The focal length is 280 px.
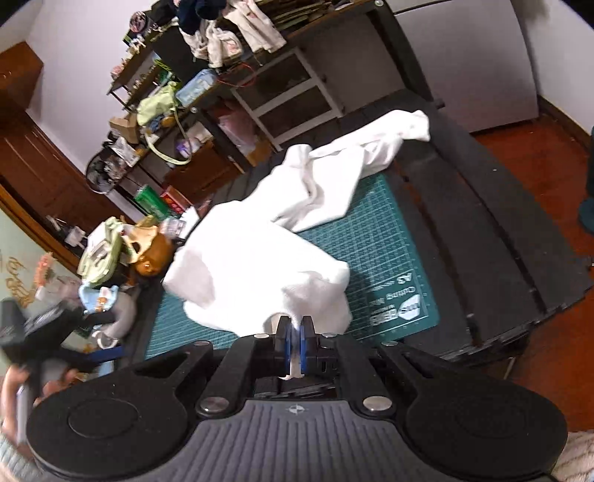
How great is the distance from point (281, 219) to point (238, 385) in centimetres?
31.0

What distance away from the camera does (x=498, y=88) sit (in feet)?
2.370

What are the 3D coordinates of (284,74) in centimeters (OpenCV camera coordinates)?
(-7.3, -95.2, 119.9)

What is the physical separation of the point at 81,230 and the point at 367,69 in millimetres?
2309

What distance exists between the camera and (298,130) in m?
1.458

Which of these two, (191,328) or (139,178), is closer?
(191,328)

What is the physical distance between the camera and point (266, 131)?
146.8 centimetres

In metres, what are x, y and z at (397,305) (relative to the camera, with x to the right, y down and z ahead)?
(0.084, 0.040, 0.224)

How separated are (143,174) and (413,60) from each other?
217.9 centimetres

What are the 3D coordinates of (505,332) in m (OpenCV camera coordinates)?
(0.153, 0.055, 0.157)

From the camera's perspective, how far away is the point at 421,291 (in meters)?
0.218

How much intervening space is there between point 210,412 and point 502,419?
0.213 feet

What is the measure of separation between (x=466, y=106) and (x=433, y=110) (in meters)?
0.751

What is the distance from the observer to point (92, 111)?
1.520 metres

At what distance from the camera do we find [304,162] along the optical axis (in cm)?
36.5

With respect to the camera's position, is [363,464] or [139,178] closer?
[363,464]

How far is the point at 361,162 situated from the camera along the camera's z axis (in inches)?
12.75

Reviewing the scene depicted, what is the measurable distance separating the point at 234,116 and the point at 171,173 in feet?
1.839

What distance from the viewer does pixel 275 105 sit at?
52.86 inches

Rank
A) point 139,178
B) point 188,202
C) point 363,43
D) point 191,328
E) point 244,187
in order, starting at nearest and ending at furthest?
point 191,328, point 244,187, point 363,43, point 188,202, point 139,178

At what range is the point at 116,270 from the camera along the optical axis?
0.518 meters

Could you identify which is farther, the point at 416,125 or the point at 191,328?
the point at 191,328

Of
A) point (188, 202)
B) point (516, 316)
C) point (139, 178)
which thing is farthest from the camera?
point (139, 178)
